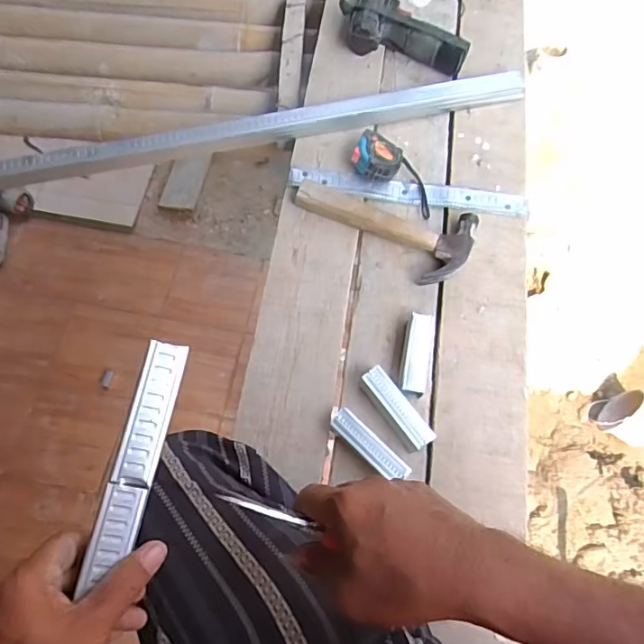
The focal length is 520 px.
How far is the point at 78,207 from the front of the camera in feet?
8.565

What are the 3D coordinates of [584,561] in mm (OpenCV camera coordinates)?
(1035, 943, 2055)

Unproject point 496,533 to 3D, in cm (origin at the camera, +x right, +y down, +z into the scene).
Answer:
(10.9, 13.2, 32.5)

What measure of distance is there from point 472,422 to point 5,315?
227.6 centimetres

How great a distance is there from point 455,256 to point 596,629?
47.9cm

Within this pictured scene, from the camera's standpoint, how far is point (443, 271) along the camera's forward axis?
2.263 ft

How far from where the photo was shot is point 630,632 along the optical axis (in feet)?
0.926

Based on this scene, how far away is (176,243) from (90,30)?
1.463 m

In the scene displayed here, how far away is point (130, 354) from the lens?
2.266m

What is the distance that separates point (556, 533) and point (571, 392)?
2.231 feet

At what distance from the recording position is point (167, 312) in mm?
2360

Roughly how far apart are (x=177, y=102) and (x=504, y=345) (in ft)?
2.246

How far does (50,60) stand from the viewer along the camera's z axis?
0.988m

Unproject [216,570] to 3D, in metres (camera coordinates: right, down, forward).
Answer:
(-0.093, 0.218, 0.457)

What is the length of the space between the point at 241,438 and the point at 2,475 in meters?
1.879

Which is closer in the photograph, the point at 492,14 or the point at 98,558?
the point at 98,558

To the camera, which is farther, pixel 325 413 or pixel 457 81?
pixel 457 81

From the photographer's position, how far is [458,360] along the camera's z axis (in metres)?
0.659

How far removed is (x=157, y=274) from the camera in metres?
2.396

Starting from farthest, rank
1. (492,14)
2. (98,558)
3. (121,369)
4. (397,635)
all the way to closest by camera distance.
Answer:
1. (121,369)
2. (492,14)
3. (397,635)
4. (98,558)

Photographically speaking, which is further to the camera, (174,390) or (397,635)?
(397,635)

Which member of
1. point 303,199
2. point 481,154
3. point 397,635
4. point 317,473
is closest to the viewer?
point 397,635

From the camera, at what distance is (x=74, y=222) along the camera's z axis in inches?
95.32
